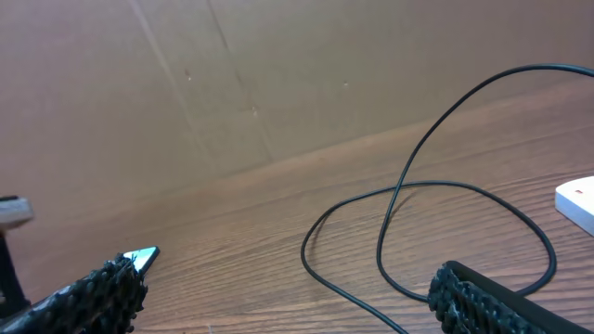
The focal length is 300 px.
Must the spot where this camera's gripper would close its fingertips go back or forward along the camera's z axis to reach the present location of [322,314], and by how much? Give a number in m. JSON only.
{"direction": "forward", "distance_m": 0.197}

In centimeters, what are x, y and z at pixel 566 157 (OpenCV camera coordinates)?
(33.0, -1.0, 36.2)

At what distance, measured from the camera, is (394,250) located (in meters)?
0.33

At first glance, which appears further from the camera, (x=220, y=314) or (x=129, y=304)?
(x=220, y=314)

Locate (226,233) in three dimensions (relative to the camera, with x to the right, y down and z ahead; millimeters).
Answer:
(-106, 107, 474)

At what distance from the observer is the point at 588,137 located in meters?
0.38

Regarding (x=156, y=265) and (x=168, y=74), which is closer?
(x=156, y=265)

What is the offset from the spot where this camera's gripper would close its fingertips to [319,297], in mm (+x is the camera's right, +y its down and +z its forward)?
(26, 102, 216)

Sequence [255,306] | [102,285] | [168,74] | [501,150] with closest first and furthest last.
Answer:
[102,285]
[255,306]
[501,150]
[168,74]

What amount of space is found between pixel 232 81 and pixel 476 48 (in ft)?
1.46

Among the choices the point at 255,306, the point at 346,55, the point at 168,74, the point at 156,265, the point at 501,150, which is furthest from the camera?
the point at 168,74

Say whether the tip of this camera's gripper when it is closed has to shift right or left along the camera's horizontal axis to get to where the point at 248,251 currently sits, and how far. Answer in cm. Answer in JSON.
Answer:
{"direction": "left", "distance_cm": 6.4}

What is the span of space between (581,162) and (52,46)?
88.9 centimetres

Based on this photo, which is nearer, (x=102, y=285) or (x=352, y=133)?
(x=102, y=285)

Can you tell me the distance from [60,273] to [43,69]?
16.39 inches

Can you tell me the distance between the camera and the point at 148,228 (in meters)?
0.58

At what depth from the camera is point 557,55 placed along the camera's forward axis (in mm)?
507

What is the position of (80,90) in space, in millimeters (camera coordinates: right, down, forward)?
(-454, -159, 633)

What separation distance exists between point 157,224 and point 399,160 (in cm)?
46.8

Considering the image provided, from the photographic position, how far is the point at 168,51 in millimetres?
579

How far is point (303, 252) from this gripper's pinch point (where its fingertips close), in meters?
0.29

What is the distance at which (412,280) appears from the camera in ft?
0.95

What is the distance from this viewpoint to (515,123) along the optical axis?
462 millimetres

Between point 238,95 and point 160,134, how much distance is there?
203 millimetres

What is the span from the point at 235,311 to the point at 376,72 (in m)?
0.45

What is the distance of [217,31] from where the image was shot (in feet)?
1.81

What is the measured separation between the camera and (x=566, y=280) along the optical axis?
0.24m
